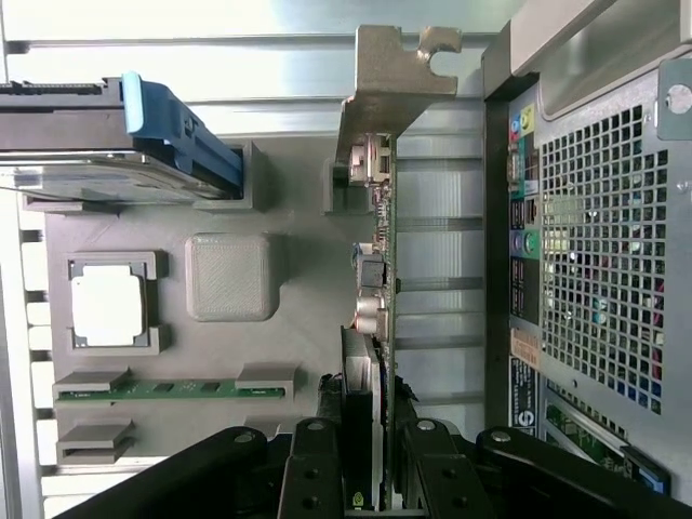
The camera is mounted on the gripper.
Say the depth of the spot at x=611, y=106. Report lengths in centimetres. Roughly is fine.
17 cm, roughly.
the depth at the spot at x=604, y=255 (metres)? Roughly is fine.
Its depth is about 0.17 m.
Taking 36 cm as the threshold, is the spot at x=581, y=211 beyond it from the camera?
No
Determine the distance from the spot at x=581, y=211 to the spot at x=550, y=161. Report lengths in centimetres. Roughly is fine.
My estimate is 4 cm.
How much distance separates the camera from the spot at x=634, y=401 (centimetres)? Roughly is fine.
Maybe 16 cm.
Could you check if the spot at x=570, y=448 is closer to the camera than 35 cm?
Yes
